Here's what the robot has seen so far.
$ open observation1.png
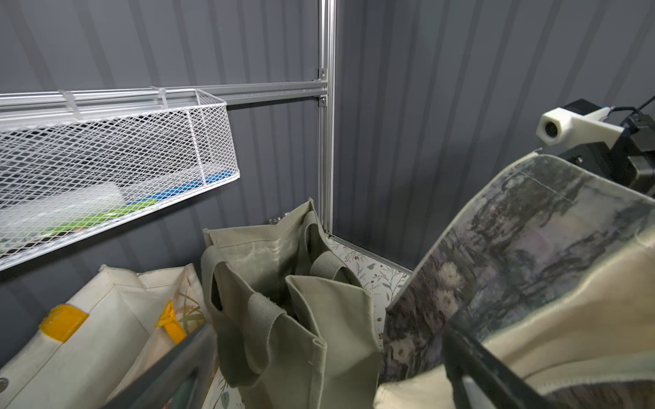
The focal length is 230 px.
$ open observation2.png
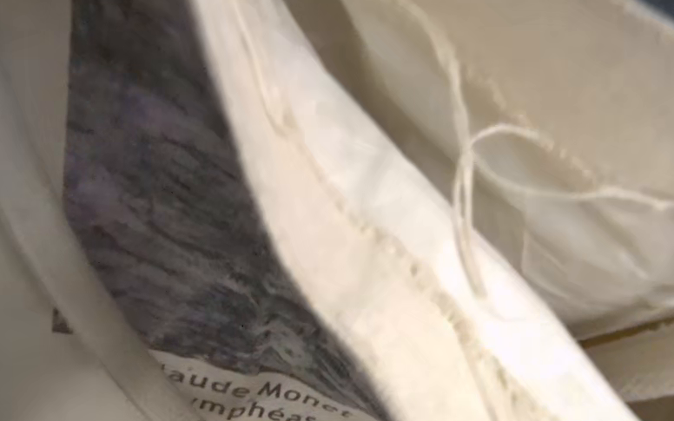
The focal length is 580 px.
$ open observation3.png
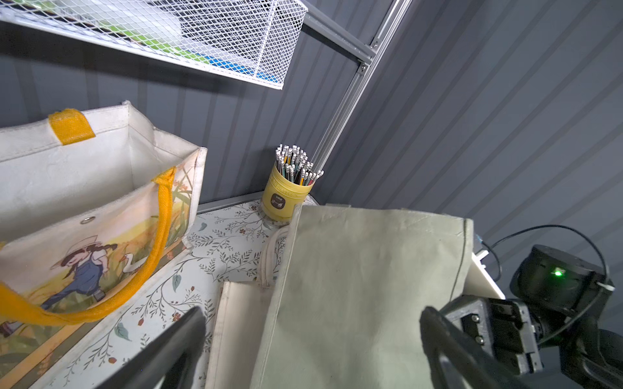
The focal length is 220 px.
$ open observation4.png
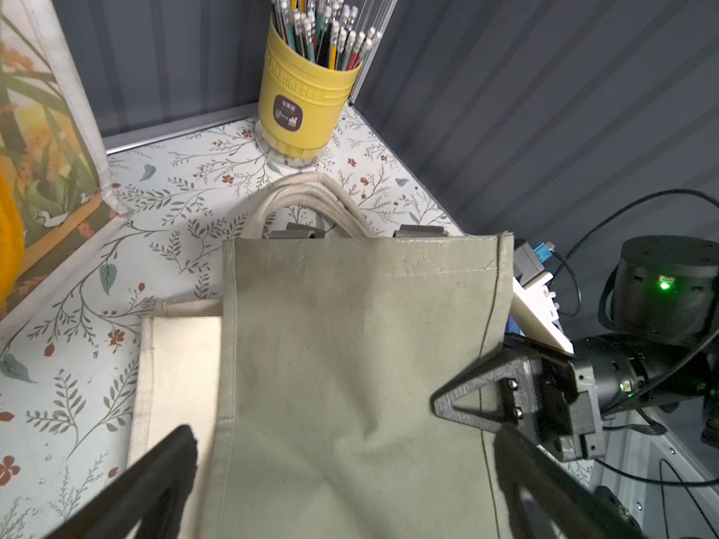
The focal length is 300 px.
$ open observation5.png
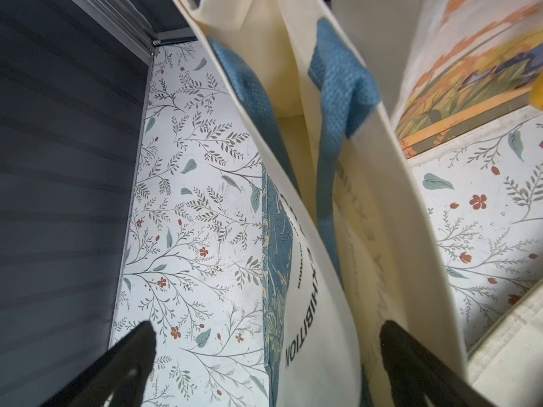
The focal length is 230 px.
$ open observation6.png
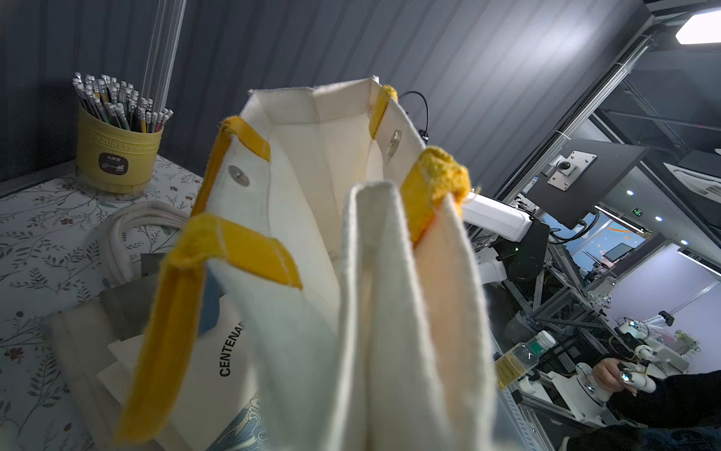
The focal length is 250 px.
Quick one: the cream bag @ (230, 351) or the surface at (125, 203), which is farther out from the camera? The surface at (125, 203)
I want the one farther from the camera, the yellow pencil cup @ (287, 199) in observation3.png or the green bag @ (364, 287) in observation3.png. The yellow pencil cup
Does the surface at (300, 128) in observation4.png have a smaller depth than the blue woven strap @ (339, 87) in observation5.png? No
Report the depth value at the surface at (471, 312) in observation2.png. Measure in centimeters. Around 8.4 cm
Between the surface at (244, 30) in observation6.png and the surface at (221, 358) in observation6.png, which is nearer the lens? The surface at (221, 358) in observation6.png
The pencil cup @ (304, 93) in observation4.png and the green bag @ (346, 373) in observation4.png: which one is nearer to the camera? The green bag
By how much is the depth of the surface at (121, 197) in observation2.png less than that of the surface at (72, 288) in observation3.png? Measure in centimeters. 7.9 cm
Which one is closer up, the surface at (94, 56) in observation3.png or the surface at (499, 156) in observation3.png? The surface at (94, 56) in observation3.png
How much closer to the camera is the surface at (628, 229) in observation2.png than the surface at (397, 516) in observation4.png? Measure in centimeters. 13.7 cm
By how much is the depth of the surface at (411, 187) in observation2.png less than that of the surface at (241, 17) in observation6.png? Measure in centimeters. 50.8 cm
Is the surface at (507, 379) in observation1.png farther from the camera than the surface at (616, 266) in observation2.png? No
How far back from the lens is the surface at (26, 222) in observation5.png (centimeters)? Around 31.6 cm
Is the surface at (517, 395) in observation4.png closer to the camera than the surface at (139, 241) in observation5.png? Yes
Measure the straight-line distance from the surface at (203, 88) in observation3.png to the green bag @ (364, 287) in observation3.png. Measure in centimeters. Around 39.7 cm
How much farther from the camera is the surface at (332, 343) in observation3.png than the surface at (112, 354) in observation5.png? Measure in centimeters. 16.1 cm
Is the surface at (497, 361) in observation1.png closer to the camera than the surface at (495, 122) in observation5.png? Yes
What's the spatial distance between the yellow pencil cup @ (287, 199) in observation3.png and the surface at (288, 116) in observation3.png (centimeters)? Around 20.6 cm
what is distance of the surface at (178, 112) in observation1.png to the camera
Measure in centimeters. Around 28.7 cm
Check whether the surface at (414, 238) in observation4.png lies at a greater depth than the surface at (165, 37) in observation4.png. No
